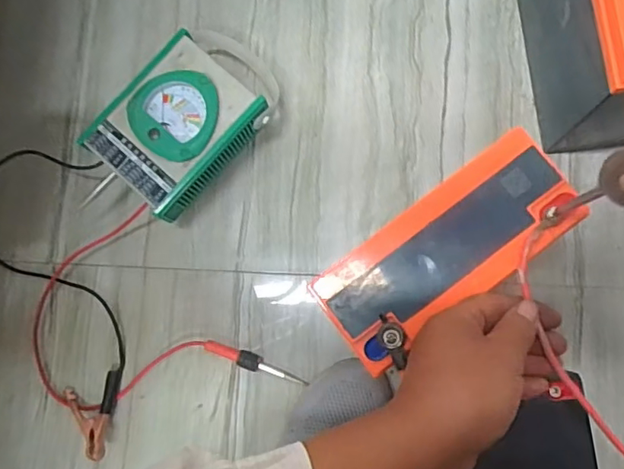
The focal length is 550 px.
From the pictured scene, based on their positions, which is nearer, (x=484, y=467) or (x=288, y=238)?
(x=484, y=467)

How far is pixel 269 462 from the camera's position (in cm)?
26.3

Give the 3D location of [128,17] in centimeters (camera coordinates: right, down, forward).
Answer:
(-20.8, -24.6, 63.0)

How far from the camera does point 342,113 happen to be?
0.581 meters

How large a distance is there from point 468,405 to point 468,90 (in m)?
0.386

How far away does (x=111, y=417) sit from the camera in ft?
1.851

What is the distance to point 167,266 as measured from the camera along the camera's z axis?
58.3 cm

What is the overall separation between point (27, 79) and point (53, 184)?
0.134m

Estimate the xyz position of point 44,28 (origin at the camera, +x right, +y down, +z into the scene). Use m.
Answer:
(-0.314, -0.241, 0.649)

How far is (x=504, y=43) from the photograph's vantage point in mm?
575

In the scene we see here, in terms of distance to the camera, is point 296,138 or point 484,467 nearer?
point 484,467

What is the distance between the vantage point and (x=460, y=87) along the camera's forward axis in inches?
22.62

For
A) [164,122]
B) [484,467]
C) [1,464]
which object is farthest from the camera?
[1,464]

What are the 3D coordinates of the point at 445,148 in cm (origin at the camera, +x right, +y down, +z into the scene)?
(13.7, -8.8, 56.7)

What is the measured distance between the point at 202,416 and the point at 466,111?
40.9cm

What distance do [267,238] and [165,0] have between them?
0.987 ft

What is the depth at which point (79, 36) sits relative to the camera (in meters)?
0.635

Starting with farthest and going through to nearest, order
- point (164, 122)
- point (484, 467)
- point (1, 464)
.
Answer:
1. point (1, 464)
2. point (164, 122)
3. point (484, 467)

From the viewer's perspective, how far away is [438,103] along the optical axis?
0.574 metres

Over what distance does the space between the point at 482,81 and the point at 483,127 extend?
5.0cm

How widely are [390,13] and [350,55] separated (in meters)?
0.064

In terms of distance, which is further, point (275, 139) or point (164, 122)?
point (275, 139)

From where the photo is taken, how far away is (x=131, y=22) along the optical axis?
630 millimetres
